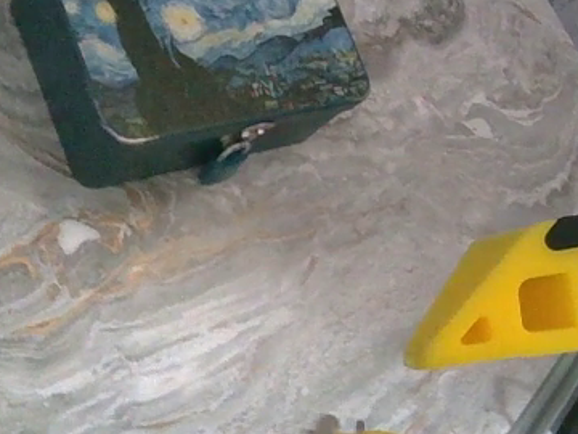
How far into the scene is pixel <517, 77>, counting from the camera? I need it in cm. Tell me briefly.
The distance between the lens and pixel <517, 77> is 61.3 cm.
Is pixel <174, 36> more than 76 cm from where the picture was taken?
nope
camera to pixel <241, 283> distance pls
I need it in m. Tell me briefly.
The distance from the camera to pixel <241, 283> is 0.397 m.
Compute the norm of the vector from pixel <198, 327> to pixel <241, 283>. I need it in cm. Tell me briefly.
The actual distance between pixel <198, 327> and pixel <241, 283> is close to 4.0 cm.
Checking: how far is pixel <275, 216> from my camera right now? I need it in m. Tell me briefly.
In camera coordinates, pixel <275, 216> has a depth of 0.424 m.
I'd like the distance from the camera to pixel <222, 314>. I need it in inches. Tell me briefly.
Pixel <222, 314> appears at a camera distance of 15.1 in.
